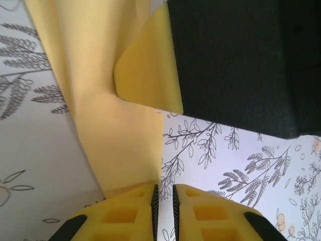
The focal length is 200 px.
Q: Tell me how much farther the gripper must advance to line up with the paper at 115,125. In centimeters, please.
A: About 1.1 centimeters, forward only.
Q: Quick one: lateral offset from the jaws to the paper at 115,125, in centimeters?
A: Something like 2.3 centimeters left.
